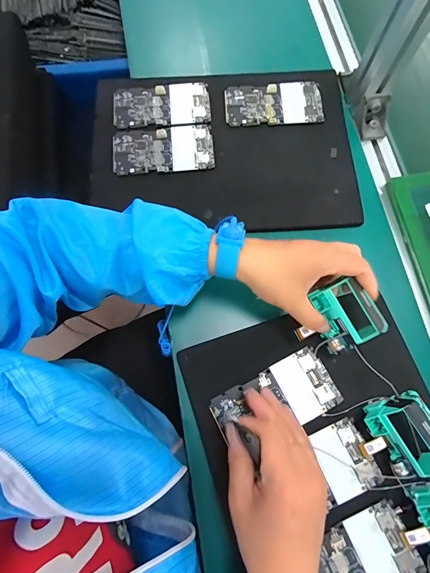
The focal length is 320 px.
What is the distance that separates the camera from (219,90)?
45.4 centimetres

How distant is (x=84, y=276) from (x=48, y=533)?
196 mm

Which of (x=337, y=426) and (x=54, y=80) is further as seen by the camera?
(x=54, y=80)

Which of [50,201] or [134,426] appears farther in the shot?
[50,201]

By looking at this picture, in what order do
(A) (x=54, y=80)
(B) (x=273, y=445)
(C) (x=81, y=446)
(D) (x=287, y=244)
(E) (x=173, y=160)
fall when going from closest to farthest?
(C) (x=81, y=446), (B) (x=273, y=445), (D) (x=287, y=244), (E) (x=173, y=160), (A) (x=54, y=80)

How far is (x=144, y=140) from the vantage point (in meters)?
0.430

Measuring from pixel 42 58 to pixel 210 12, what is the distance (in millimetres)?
874

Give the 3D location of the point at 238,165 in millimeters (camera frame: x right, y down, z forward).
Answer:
(32, -161, 423)

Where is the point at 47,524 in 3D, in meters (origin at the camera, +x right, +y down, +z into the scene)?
(-0.110, 0.155, 0.208)

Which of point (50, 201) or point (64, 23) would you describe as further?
point (64, 23)

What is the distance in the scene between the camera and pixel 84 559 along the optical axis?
0.724ft

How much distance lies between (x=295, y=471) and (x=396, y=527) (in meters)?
0.160

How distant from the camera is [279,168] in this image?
0.424m

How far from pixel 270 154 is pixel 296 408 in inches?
12.59

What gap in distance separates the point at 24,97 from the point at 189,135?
20.9cm

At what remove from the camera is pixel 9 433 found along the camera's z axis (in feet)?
0.616

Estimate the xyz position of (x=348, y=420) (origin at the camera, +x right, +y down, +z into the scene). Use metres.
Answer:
(0.141, 0.142, 0.336)

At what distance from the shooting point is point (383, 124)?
1.444ft

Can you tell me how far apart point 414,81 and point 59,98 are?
2.415 ft

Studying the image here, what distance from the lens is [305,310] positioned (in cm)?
31.0

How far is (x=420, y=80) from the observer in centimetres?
69.0

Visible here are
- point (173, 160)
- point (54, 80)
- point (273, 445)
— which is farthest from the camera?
point (54, 80)

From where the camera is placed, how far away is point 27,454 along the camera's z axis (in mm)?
189
